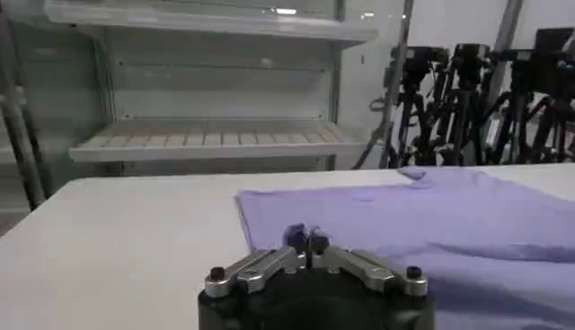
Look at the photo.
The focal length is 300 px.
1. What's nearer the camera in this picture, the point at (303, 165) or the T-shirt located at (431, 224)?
the T-shirt located at (431, 224)
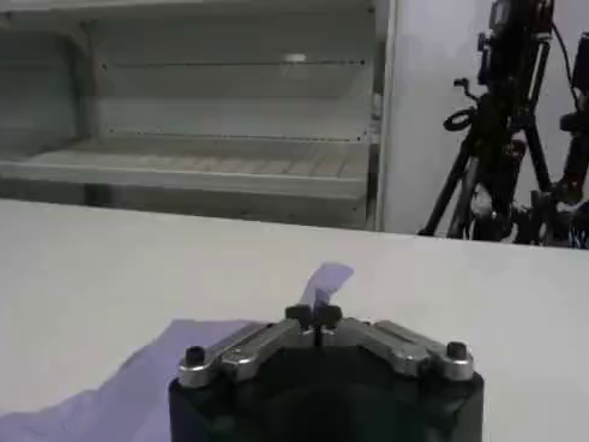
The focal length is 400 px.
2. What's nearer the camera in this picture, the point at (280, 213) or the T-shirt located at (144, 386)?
the T-shirt located at (144, 386)
